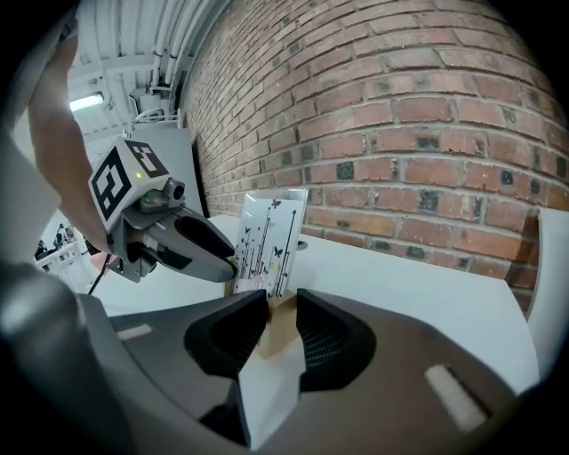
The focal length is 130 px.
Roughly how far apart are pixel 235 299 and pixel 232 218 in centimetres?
70.3

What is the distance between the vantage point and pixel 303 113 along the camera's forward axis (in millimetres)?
291

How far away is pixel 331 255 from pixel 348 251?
0.147 ft

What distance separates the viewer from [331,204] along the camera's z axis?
0.327 m

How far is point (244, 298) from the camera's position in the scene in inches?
3.38

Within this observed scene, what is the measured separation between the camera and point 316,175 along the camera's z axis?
329 mm

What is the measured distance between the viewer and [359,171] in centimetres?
25.4

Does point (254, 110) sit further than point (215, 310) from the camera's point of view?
Yes

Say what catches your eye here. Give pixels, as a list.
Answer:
- panel (268,243)

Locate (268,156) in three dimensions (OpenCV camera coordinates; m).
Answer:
(-0.052, -0.241, 0.432)

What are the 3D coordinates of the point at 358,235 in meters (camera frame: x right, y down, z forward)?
(0.181, 0.023, 0.296)

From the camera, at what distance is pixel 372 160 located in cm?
22.7

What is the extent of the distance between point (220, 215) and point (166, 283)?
69.8 cm

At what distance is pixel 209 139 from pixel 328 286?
1053 mm

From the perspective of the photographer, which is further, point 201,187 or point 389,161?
point 201,187

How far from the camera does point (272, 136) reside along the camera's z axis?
39.0 cm

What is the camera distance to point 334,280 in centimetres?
20.1

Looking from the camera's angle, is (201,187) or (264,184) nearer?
(264,184)
